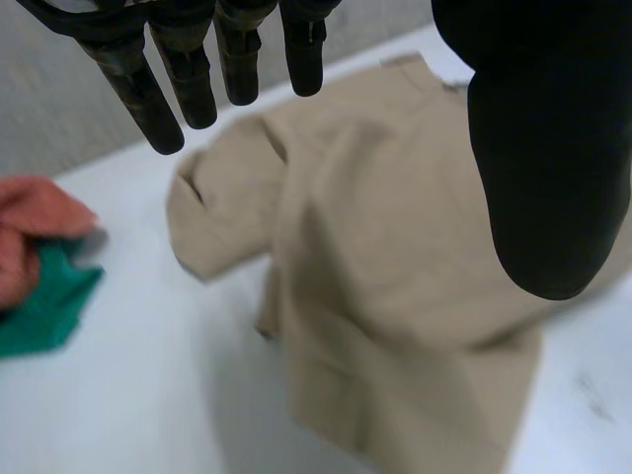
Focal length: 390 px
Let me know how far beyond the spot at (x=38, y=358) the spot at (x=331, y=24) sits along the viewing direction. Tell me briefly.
Around 15.9 inches, I think.
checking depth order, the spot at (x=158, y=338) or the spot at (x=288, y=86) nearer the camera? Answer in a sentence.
The spot at (x=158, y=338) is closest.
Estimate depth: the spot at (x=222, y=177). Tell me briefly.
15.7 inches or so.
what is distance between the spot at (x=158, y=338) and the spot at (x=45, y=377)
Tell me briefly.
Straight line: 3.5 inches.
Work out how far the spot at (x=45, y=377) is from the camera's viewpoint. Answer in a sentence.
The depth is 11.3 inches.
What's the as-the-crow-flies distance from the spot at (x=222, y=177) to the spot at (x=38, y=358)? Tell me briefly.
Straight line: 8.8 inches.
